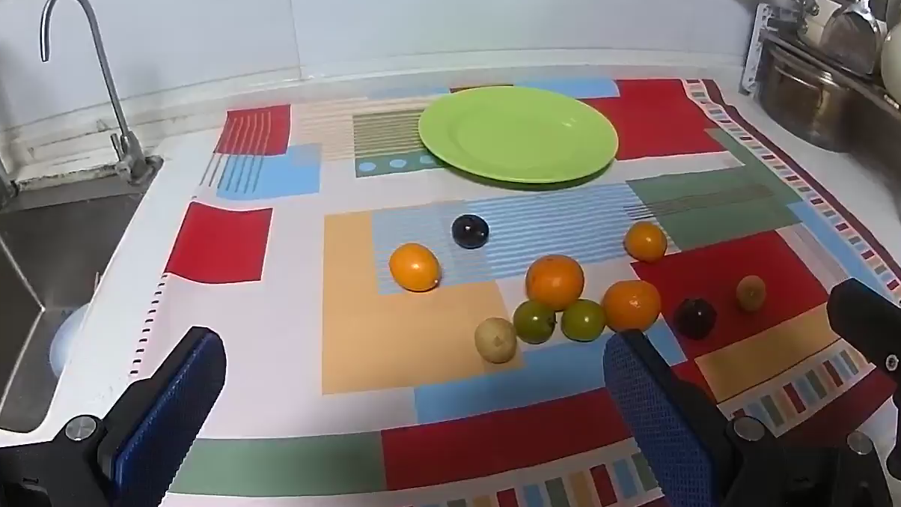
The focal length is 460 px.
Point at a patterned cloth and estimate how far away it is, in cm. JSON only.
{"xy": [286, 464], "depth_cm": 21.9}
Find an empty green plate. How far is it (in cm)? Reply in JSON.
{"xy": [518, 133], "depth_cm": 50.2}
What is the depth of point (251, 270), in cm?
34.7
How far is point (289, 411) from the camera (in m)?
0.248
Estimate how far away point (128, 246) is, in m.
0.375
